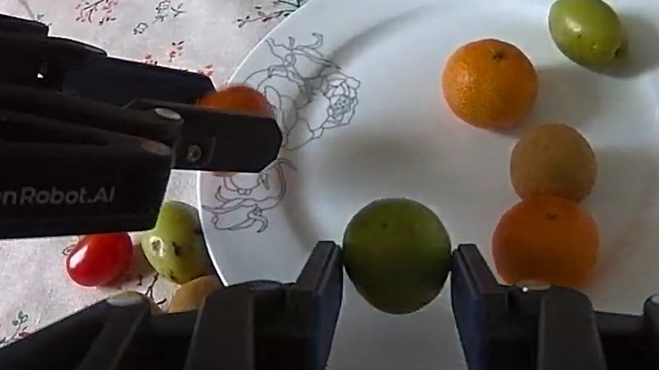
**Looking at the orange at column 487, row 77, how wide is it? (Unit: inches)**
About 1.4 inches across.

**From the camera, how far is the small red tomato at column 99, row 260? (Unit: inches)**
Looks like 8.8 inches.

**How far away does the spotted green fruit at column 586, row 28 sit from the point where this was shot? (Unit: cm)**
Roughly 23.2 centimeters.

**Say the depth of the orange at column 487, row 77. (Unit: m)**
Maybe 0.222 meters.

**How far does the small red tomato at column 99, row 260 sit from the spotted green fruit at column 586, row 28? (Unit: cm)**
roughly 21.0 centimeters

